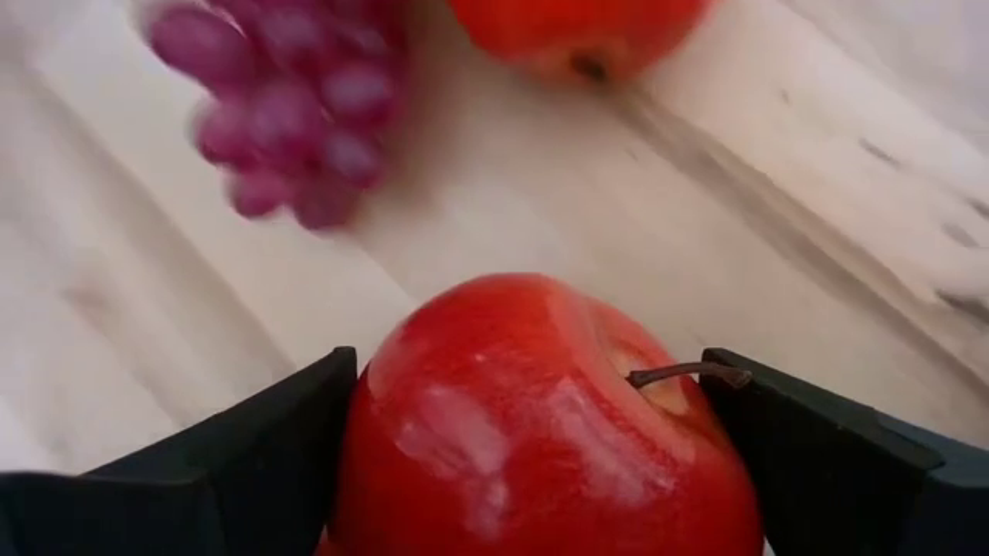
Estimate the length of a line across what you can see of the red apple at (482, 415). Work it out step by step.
Physical span ≈ 6.3 cm
Edges: (350, 415), (711, 415)
Span in pixels = 711 - 350 = 361 px
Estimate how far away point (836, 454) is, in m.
0.072
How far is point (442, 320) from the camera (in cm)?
8.5
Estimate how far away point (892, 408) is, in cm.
13.7
